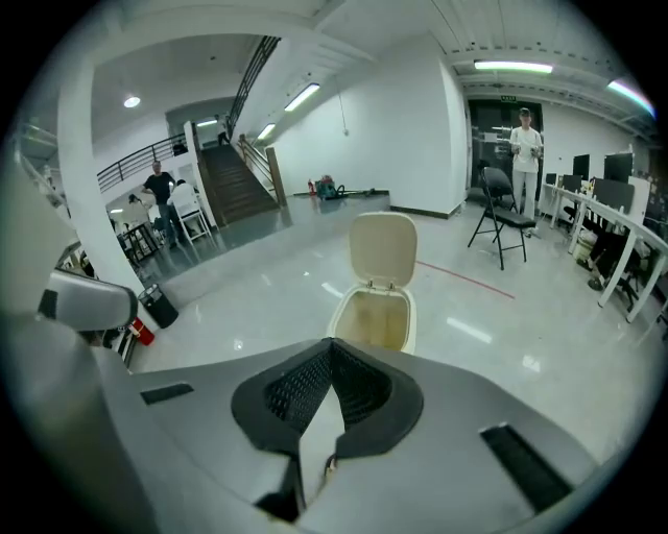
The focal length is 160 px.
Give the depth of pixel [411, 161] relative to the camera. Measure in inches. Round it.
78 in
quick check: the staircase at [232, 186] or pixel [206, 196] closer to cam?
pixel [206, 196]
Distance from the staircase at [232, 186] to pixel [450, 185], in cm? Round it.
428 cm
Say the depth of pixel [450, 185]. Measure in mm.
1749 mm
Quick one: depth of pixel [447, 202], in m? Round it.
1.89 m
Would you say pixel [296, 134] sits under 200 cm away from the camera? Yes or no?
no
